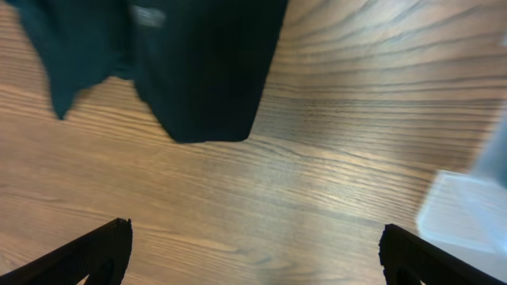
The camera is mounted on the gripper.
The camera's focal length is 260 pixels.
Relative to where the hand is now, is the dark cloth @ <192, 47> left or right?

left

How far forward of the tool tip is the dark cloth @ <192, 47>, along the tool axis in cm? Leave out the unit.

12.2

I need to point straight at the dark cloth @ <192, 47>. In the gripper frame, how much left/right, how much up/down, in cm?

left 4.3 / up 5.4

